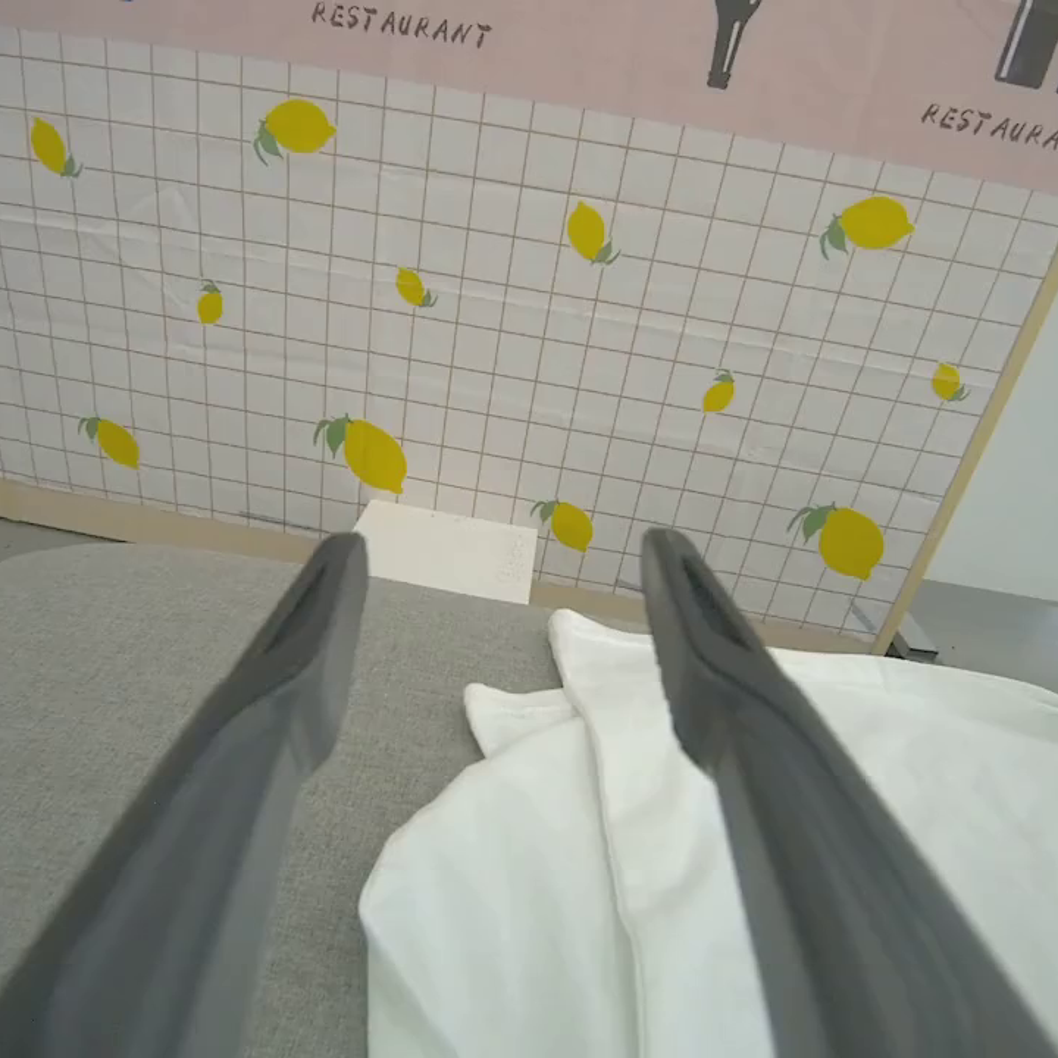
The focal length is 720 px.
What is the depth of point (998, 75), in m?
0.659
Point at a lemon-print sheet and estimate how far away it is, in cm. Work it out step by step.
Position in the image: (324, 288)
Opposite edges: (405, 503), (481, 94)
Apparent span = sqrt((481 - 405)^2 + (503 - 94)^2) = 416 px
Real span: about 47.2 cm
Distance = focal length * real span / apparent span = 720 * 47.2 / 416 = 81.7 cm
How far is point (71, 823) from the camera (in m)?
0.246
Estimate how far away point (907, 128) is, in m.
0.687
